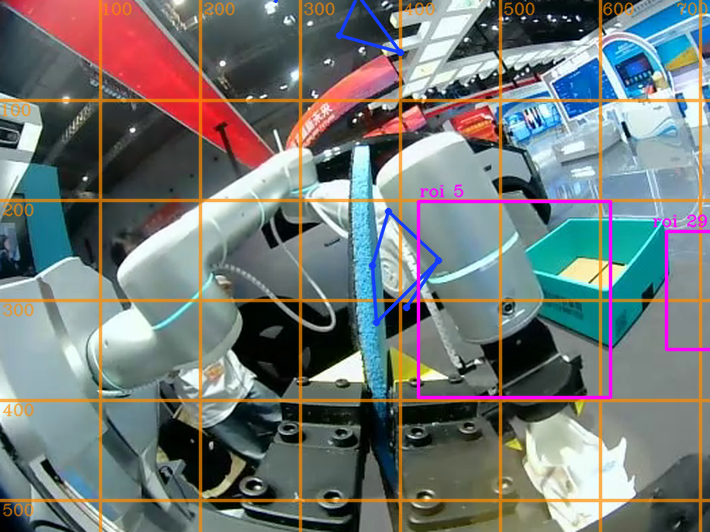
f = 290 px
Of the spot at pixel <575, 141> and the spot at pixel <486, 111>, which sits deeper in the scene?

the spot at pixel <486, 111>

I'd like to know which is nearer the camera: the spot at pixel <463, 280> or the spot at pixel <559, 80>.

the spot at pixel <463, 280>

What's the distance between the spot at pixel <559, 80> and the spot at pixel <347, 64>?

5.61 metres

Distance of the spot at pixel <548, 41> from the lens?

5.08 metres

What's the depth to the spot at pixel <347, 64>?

5.74 metres

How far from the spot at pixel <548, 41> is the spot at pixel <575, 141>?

4.15 metres

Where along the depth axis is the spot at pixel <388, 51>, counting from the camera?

5.52 metres

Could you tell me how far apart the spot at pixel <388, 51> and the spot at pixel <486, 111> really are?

2.92 metres

